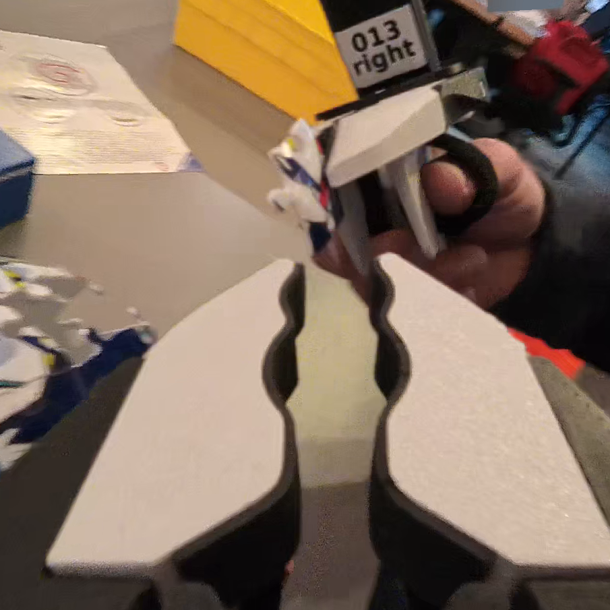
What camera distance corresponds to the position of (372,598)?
295 millimetres

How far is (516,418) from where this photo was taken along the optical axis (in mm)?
79

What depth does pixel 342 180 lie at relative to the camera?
149 millimetres

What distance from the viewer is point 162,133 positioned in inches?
19.88

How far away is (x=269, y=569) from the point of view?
0.247 feet

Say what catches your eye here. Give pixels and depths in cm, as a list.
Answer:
- tabletop (139, 226): 40.4 cm

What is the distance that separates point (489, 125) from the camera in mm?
2679

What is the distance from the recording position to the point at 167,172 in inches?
18.45
